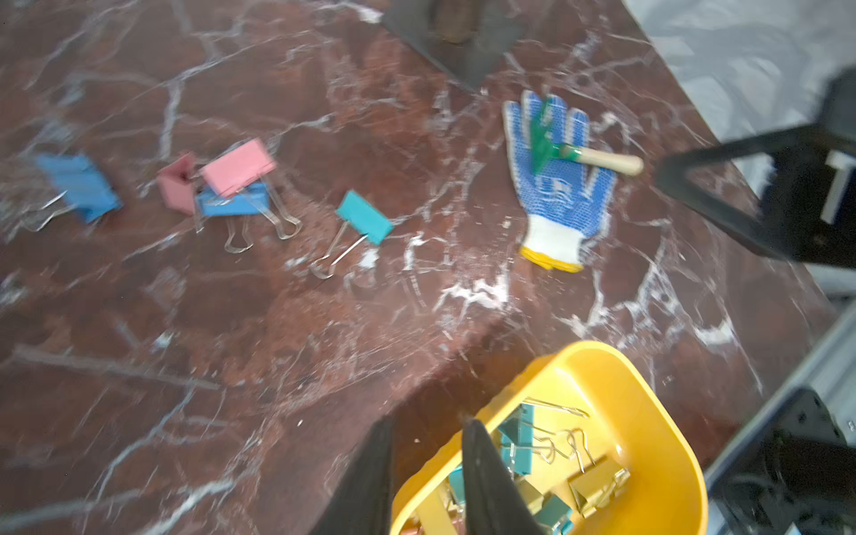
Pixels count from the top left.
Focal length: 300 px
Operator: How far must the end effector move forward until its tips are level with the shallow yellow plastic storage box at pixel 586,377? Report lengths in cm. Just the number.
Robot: 15.4
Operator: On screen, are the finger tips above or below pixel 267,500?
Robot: Above.
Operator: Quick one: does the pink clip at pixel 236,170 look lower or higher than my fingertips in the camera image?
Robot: Higher.
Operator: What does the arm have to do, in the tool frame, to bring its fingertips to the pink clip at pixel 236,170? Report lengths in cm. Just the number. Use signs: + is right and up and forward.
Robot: [-15.8, 4.2, 19.6]
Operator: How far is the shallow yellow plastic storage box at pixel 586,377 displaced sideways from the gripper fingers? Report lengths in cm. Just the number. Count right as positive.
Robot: 15.8
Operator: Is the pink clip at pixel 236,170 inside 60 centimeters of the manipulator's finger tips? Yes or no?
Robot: Yes.
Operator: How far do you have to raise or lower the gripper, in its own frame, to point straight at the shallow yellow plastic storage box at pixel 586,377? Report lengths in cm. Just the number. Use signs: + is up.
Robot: -13.7
